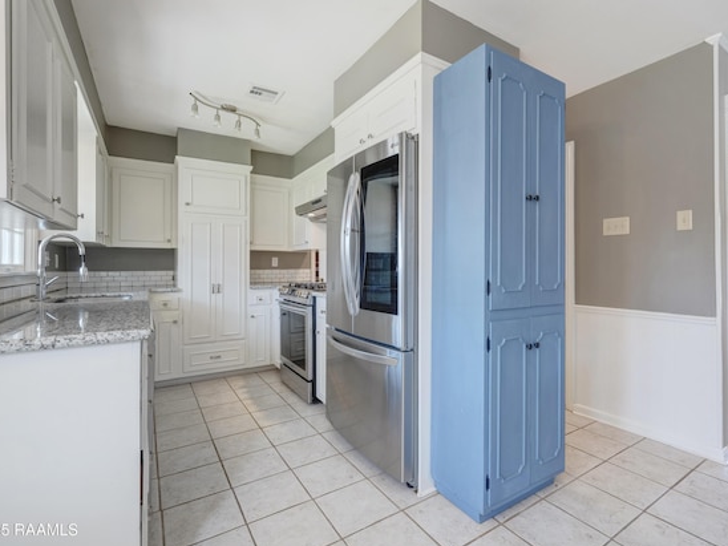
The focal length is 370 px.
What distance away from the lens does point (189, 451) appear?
2.44 m

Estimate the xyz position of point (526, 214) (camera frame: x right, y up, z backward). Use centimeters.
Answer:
(79, 28, -172)

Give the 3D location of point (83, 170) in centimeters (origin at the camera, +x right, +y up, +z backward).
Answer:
(-223, 82, -309)

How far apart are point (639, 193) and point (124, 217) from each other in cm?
460

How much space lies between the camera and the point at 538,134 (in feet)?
5.78

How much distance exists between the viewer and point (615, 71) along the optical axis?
248cm

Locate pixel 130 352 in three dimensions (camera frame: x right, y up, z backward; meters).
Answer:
(-0.77, -0.26, -1.27)

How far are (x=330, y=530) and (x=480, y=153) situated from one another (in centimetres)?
181

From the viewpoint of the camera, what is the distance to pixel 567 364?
2888mm

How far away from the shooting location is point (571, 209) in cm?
280

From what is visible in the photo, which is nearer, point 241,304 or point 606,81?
point 606,81

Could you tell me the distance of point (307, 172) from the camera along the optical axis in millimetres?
4203

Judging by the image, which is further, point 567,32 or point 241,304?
point 241,304

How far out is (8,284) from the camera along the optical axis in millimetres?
2299

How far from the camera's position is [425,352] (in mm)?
1922

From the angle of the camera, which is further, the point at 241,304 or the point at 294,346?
the point at 241,304

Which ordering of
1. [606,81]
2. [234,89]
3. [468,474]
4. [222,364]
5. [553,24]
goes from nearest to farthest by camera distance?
1. [468,474]
2. [553,24]
3. [606,81]
4. [234,89]
5. [222,364]

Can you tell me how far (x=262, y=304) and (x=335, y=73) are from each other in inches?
100

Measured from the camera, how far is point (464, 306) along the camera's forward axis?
1731 millimetres

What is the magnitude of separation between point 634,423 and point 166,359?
13.3ft

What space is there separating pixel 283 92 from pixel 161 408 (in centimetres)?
282

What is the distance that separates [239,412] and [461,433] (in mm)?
2012

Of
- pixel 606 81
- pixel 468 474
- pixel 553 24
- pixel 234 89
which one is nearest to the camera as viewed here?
pixel 468 474
